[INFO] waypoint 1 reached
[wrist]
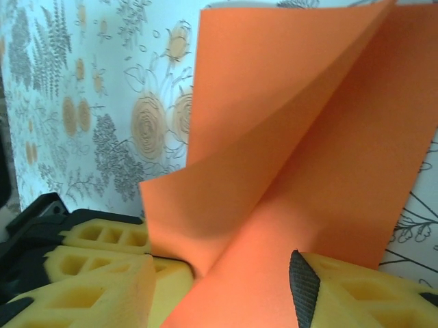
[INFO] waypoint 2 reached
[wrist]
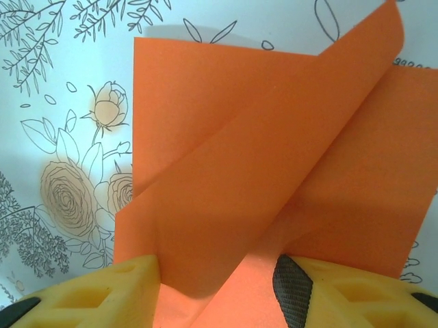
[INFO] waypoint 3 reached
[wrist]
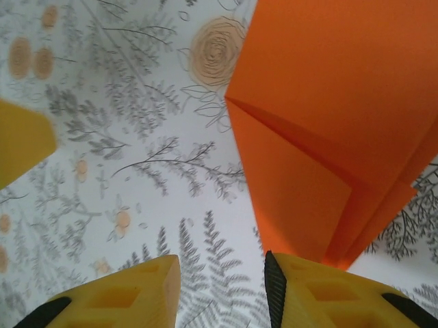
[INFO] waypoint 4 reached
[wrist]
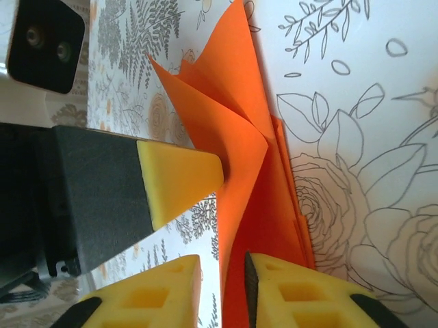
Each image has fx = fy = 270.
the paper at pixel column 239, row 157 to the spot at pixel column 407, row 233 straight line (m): 0.065
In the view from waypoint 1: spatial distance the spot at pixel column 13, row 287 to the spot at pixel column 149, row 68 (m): 0.125
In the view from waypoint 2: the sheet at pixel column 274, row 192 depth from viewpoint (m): 0.079
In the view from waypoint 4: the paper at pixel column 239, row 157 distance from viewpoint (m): 0.115
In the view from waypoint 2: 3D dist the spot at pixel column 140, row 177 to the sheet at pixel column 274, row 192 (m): 0.054
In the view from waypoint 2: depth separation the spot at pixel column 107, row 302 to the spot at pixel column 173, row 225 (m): 0.033
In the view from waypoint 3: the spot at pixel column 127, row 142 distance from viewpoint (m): 0.187
